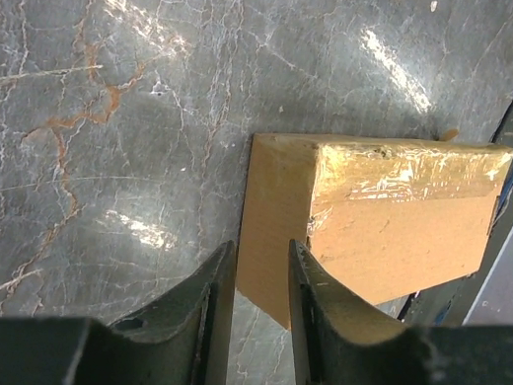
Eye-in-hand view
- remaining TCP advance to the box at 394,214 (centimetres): 5
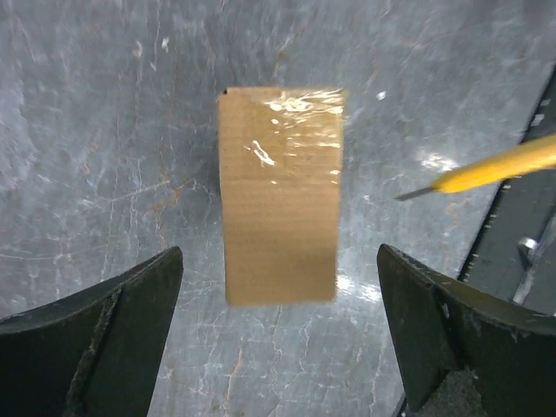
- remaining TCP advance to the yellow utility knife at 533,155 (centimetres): 2
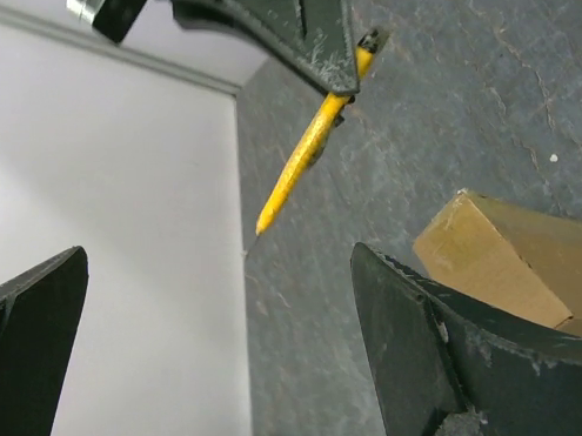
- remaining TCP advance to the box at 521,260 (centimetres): 5
